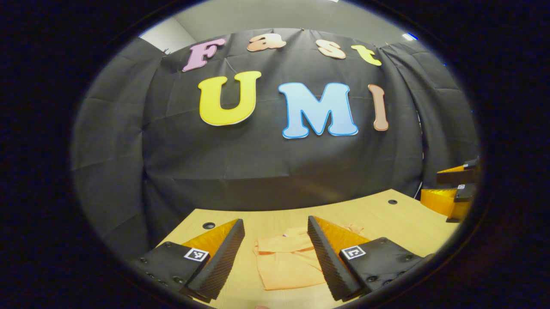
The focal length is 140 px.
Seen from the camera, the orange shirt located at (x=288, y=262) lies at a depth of 28.6cm.
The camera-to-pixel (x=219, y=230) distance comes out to 10.6cm.
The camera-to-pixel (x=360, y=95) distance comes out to 57.4cm.
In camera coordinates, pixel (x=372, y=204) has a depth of 51.8cm.
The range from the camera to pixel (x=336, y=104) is 57.4cm.
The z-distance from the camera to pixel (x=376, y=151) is 61.8cm.
